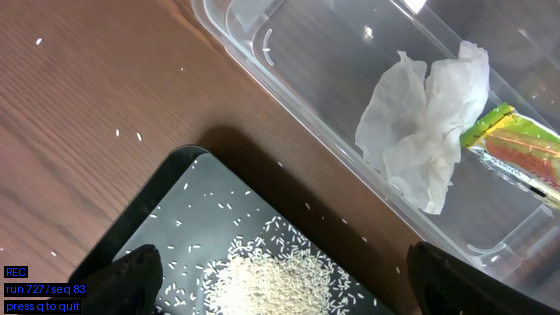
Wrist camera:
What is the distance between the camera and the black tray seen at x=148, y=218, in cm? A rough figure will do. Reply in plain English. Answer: That's 27cm.
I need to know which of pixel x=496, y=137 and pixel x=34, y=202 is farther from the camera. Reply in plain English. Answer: Pixel x=34, y=202 is further.
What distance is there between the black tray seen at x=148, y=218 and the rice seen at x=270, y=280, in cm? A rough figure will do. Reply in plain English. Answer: Around 13cm, point to point.
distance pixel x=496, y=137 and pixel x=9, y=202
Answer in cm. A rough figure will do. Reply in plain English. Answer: I'd say 46cm.
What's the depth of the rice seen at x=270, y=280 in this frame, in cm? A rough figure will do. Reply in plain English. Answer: About 27cm.
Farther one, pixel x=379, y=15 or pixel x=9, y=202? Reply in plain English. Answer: Pixel x=9, y=202 is deeper.
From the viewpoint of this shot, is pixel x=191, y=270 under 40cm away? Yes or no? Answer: Yes
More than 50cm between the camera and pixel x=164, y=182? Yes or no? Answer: No
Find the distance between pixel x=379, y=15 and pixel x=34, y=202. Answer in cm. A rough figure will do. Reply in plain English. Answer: Straight line: 38cm.
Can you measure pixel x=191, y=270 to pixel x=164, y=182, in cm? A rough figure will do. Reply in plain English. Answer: I'd say 9cm.
